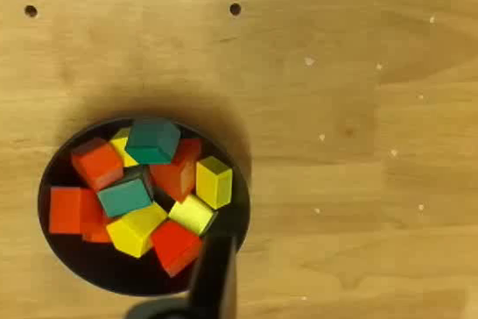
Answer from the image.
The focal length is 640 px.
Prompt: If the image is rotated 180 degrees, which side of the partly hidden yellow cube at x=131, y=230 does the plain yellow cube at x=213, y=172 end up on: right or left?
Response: Left

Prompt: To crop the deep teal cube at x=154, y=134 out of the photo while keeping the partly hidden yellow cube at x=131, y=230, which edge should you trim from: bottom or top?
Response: Top

